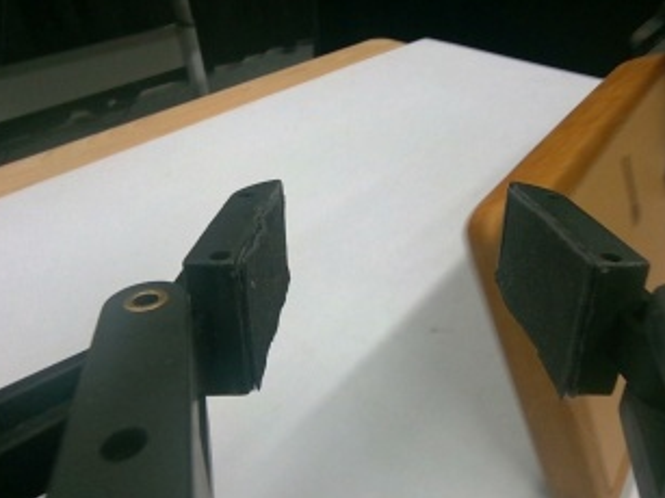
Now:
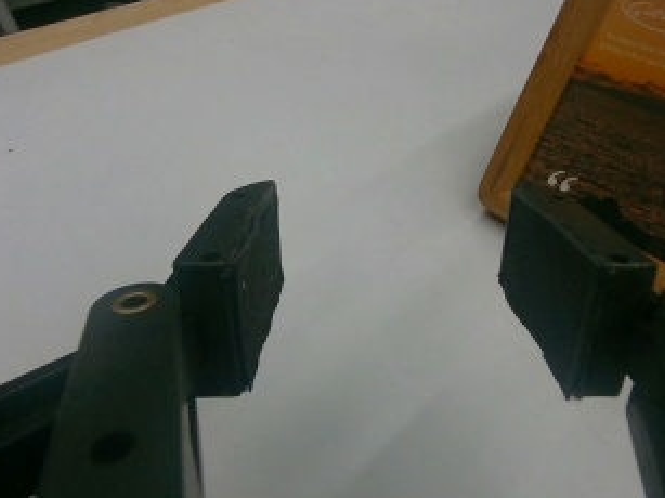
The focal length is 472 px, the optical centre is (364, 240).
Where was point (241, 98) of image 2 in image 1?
[172, 234]
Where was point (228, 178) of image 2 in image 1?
hidden
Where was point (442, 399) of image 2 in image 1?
out of view
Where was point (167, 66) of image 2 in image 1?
[105, 205]
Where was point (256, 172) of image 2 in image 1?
hidden
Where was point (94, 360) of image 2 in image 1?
on the gripper
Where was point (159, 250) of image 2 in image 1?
hidden
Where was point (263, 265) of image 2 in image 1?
on the gripper
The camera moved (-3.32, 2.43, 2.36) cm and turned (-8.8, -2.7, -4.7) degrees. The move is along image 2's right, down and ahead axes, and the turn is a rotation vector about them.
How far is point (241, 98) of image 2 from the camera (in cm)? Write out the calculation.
Same point in image 1: (172, 234)
Lens distortion: small
Corrected for the turn = (172, 234) rotated by (8.8, 2.7, 4.7) degrees = (199, 147)
Parallax in y = 147 - 98 = 49 px
Pixels from centre = 147 - 240 = -93 px
Depth = (focal length * move down - pixels from centre * move ahead) / parallax = (472 * 2.43 - (-93) * 2.36) / 49 = (1146.96 - (-219.48)) / 49 = 1366.44 / 49 = 27.9 cm
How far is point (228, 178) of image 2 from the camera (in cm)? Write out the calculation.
Same point in image 1: hidden, so can't triangulate
Depth ≈ 22.8 cm
